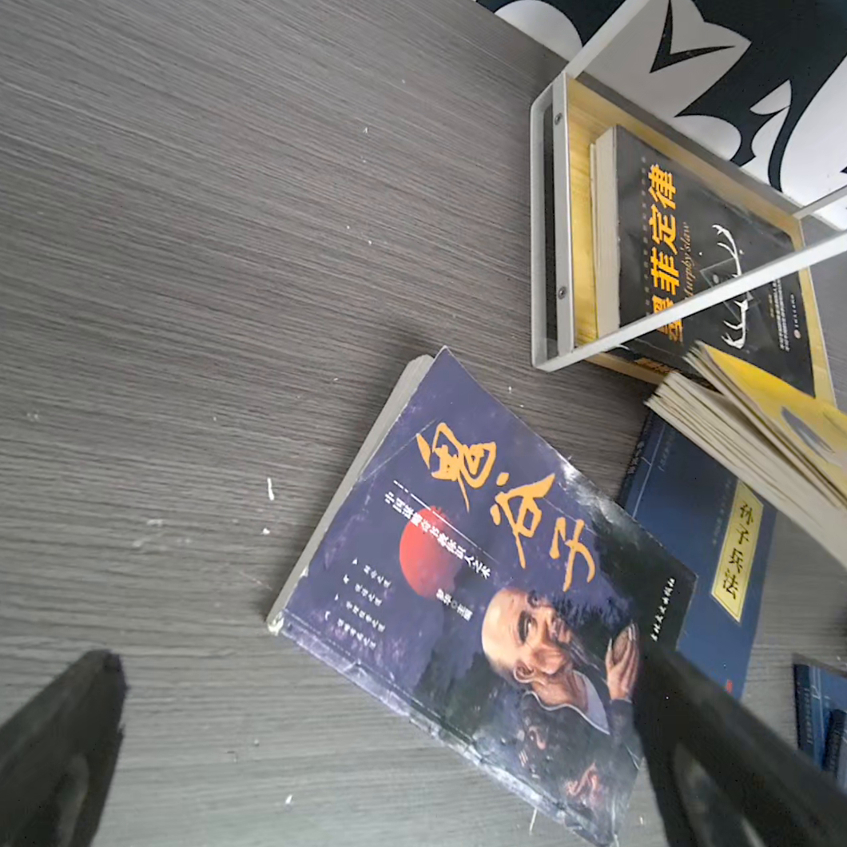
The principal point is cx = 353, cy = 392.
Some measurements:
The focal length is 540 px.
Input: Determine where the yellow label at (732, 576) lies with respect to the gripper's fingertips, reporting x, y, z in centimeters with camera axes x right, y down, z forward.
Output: (24.9, 7.6, 27.5)
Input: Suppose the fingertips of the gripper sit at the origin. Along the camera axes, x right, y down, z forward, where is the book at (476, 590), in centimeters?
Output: (5.3, 4.8, 17.4)
